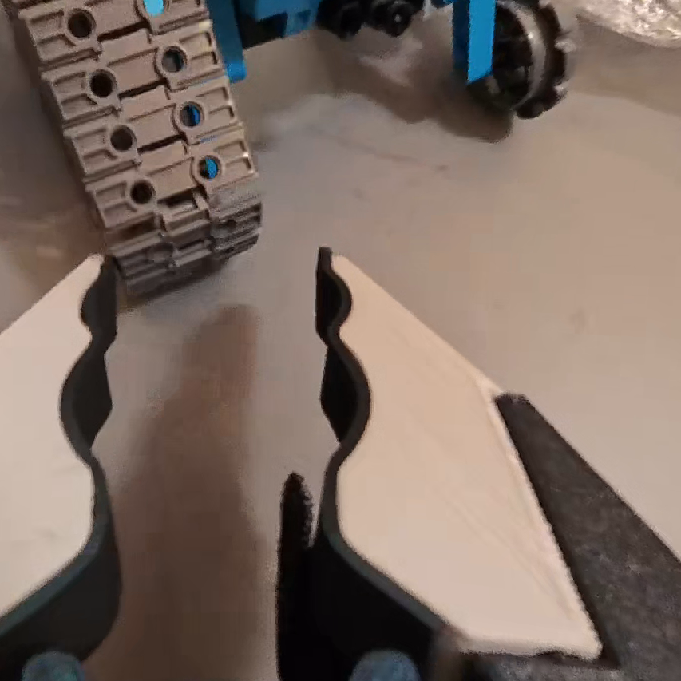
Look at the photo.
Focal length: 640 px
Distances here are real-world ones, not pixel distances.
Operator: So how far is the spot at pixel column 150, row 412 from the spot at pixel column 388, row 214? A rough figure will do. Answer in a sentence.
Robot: Taking depth into account, the spot at pixel column 150, row 412 and the spot at pixel column 388, row 214 are 0.09 m apart.
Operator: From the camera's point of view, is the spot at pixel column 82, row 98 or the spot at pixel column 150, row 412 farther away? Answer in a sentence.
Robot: Ranking the spot at pixel column 150, row 412 and the spot at pixel column 82, row 98 by depth, the farther comes out as the spot at pixel column 150, row 412.
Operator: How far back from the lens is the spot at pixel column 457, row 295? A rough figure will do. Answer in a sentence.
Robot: The depth of the spot at pixel column 457, row 295 is 0.20 m.
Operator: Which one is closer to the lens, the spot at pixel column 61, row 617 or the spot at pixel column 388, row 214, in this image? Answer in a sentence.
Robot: Of the spot at pixel column 61, row 617 and the spot at pixel column 388, row 214, the camera is closer to the spot at pixel column 61, row 617.
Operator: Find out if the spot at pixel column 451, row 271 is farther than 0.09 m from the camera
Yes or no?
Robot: Yes.
